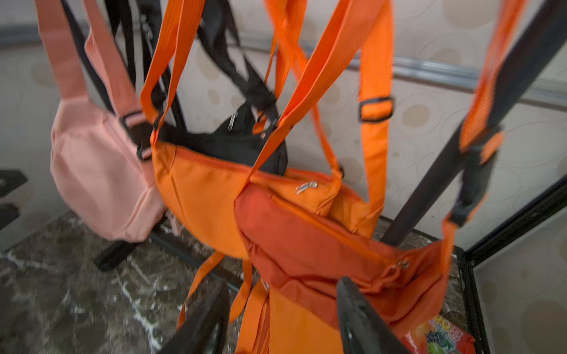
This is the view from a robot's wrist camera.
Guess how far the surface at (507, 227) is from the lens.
~51.8 cm
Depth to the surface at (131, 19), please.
~24.4 cm
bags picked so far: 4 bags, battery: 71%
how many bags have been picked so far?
4 bags
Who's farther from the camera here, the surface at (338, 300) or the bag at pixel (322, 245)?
the bag at pixel (322, 245)
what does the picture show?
several fabric bags in pink, black and shades of orange hang by their straps in front of a spotted wall, above a dark marbled surface.
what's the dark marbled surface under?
the hanging bags
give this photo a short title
colorful bags hanging by their straps
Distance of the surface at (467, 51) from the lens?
~39.0 cm
